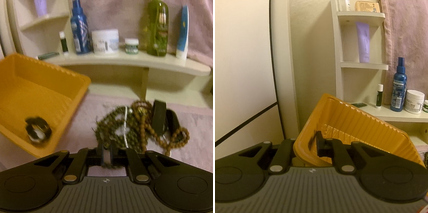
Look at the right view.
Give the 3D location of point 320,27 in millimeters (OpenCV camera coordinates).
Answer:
(1, -421, 450)

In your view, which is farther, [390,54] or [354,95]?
[354,95]

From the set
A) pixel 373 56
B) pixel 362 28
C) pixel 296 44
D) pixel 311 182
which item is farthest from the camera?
pixel 296 44

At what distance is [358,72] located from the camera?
420 mm

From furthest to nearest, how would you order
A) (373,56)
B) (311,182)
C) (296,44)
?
(296,44), (373,56), (311,182)

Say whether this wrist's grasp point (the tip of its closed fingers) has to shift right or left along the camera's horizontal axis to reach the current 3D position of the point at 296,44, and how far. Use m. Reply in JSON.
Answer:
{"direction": "left", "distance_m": 0.134}

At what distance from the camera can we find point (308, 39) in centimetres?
49.7

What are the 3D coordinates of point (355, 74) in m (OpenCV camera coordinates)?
(0.149, -0.138, 0.424)

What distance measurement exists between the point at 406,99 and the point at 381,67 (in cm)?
15.0

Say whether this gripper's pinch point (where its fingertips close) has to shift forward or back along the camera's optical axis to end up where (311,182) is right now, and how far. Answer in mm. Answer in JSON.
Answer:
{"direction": "back", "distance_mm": 88}

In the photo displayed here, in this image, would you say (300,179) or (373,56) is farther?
(373,56)

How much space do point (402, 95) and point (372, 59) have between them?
20.9cm

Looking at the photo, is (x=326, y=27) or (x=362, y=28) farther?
(x=326, y=27)

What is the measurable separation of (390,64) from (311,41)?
41.0 centimetres

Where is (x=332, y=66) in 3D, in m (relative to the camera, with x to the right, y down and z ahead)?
(0.060, -0.206, 0.522)

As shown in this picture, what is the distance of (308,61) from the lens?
21.56 inches

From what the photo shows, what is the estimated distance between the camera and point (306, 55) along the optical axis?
21.21 inches

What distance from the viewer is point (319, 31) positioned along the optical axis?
0.463m

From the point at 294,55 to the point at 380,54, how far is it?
455mm

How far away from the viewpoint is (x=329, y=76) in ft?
1.795

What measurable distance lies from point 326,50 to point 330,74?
0.132 m

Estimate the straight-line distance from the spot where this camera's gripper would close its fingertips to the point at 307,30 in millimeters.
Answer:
576

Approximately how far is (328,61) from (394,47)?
0.337 metres

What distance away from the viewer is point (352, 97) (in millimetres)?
462

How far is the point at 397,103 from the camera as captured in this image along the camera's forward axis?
285 millimetres

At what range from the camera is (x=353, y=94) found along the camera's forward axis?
455 millimetres

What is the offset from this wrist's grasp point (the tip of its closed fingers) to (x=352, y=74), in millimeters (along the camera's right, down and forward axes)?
(140, -173, 298)
